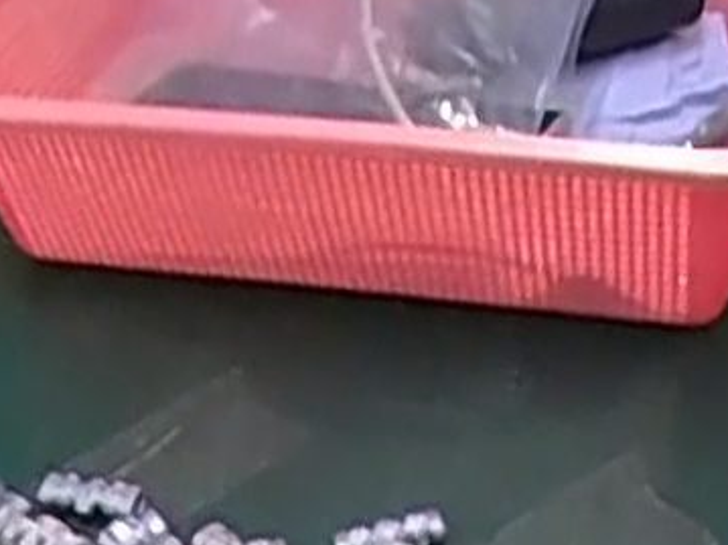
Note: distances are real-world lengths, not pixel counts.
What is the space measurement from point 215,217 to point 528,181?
112 mm

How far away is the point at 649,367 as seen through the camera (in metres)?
0.477

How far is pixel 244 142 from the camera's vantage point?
1.497 ft

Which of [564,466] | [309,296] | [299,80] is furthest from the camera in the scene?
[299,80]

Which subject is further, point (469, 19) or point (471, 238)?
point (469, 19)

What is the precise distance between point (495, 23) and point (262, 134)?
115 millimetres

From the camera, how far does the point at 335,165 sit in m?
0.457

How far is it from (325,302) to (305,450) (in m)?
0.061

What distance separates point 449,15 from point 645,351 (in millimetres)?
136

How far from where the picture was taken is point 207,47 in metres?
0.583

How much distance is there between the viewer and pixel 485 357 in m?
0.494

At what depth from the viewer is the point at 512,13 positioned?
0.531 meters

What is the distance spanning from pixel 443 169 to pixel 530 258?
44 mm

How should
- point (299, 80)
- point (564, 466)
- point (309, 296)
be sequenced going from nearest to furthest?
point (564, 466)
point (309, 296)
point (299, 80)

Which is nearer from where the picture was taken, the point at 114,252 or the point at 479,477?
the point at 479,477

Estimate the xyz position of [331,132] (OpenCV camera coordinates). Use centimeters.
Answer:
(-0.9, -3.9, 44.6)

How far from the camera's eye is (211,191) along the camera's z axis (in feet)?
1.592

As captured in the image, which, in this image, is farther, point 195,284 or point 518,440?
point 195,284

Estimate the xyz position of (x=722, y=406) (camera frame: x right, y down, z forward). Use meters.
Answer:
(0.104, 0.039, 0.457)

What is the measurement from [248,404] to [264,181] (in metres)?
0.067

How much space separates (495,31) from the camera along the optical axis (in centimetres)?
52.9

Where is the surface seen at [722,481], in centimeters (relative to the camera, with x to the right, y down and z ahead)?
(9.8, 5.7, 43.0)

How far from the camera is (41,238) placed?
0.528 metres
